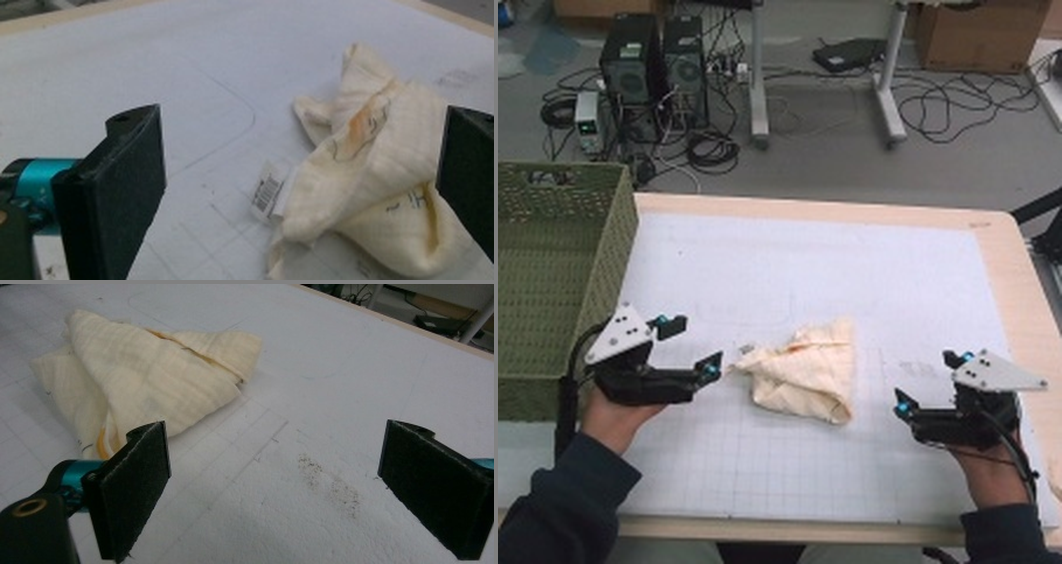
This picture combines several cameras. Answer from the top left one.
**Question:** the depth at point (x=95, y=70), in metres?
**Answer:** approximately 0.313 m

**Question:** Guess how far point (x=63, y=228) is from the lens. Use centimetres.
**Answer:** approximately 6.8 cm

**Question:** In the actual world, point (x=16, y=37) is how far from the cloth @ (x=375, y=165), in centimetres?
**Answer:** approximately 32.5 cm

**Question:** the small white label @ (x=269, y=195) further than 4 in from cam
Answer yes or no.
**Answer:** yes

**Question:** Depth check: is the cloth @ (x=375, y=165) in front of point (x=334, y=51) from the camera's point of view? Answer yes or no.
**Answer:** yes

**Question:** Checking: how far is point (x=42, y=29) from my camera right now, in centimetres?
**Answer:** approximately 36.0 cm

